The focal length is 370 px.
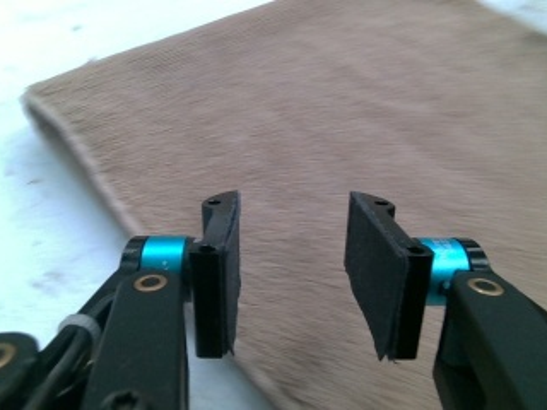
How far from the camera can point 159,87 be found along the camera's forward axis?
0.21m

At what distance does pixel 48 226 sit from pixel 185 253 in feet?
0.35

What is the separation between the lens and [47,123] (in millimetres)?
187

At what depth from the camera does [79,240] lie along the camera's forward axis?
0.501 feet

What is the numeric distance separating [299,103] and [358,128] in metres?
0.04

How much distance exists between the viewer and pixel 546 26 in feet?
1.12

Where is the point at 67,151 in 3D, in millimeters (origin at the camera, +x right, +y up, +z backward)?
(-104, 27, -182)

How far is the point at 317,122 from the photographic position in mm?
216

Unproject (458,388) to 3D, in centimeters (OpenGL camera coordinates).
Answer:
(3.4, -3.4, -7.0)

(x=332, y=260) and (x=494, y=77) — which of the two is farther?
(x=494, y=77)

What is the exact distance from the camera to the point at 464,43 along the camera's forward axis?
0.29 metres

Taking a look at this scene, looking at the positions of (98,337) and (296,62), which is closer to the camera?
(98,337)

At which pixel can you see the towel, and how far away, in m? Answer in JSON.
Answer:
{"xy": [375, 128], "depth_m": 0.218}

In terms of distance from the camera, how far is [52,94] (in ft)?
0.63

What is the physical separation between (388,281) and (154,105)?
0.548ft

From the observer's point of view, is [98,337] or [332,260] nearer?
[98,337]

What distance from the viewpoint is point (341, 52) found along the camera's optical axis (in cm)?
25.9

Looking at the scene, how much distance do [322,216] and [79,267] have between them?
0.348 feet
